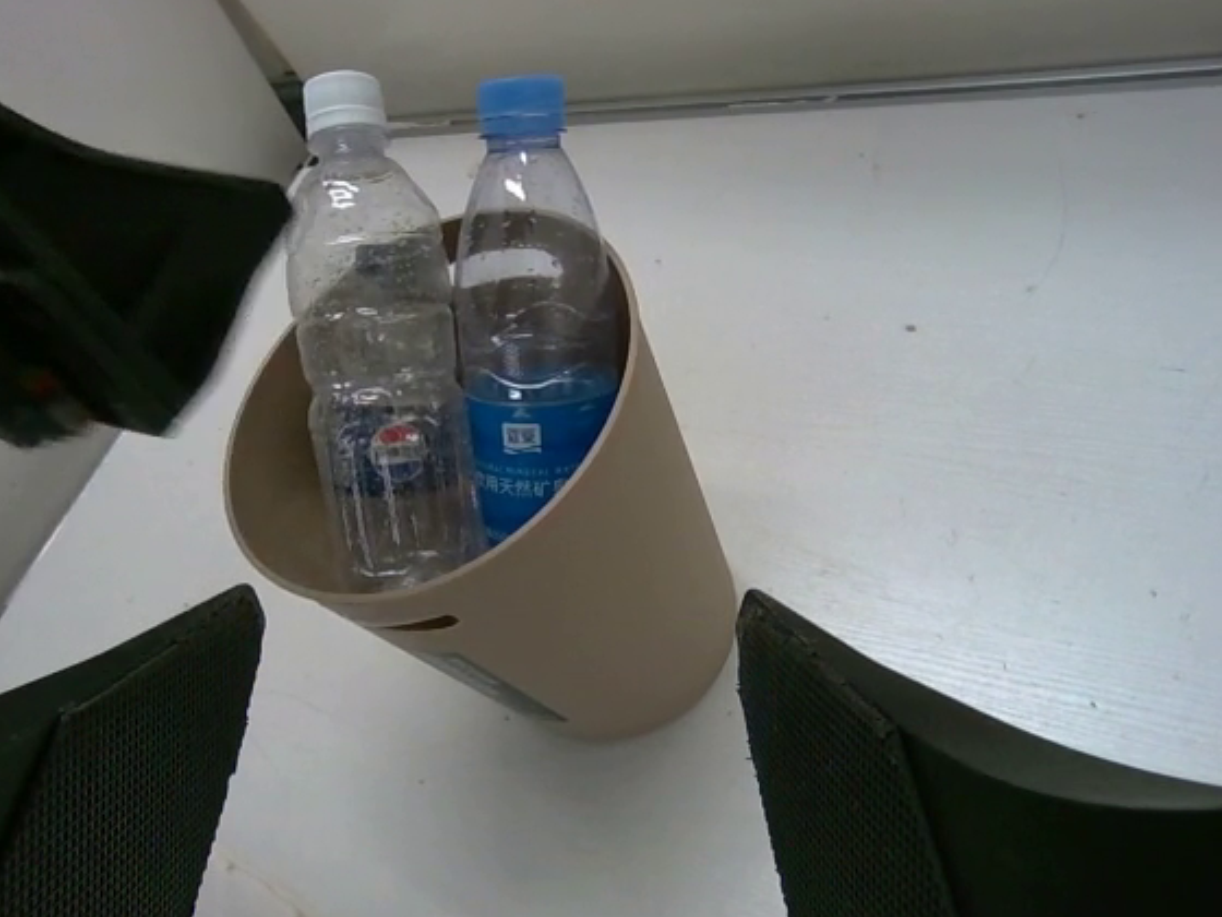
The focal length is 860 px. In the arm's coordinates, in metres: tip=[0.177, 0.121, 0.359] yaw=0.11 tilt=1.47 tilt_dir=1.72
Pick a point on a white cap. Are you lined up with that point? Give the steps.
White cap: pixel (341, 99)
Where the gripper would land if it went straight down: (806, 901)
Gap right in the picture ≈ -0.079 m
Gap up in the picture ≈ 0.231 m
Picture right, in the arm's axes = (cos(yaw), sin(yaw)) = (cos(0.11), sin(0.11)) = (0.994, 0.110)
Picture up, in the arm's axes = (-sin(yaw), cos(yaw)) = (-0.110, 0.994)
Move = gap right × picture right + gap up × picture up = -0.079 × (0.994, 0.110) + 0.231 × (-0.110, 0.994) = (-0.104, 0.221) m
Goal = tip + move = (0.177, 0.121) + (-0.104, 0.221) = (0.073, 0.342) m
Length of the move = √((-0.104)² + 0.221²) = 0.244 m
Lined up (within 0.02 m)? 0.244 ≥ 0.02, so no
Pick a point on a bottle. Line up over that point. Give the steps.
Bottle: pixel (369, 267)
Where the gripper would land if it went straight down: (806, 901)
Gap right in the picture ≈ -0.083 m
Gap up in the picture ≈ 0.179 m
Picture right, in the arm's axes = (cos(yaw), sin(yaw)) = (cos(0.11), sin(0.11)) = (0.994, 0.110)
Picture up, in the arm's axes = (-sin(yaw), cos(yaw)) = (-0.110, 0.994)
Move = gap right × picture right + gap up × picture up = -0.083 × (0.994, 0.110) + 0.179 × (-0.110, 0.994) = (-0.102, 0.169) m
Goal = tip + move = (0.177, 0.121) + (-0.102, 0.169) = (0.075, 0.290) m
Length of the move = √((-0.102)² + 0.169²) = 0.197 m
Already lined up (within 0.02 m)? 0.197 ≥ 0.02, so no
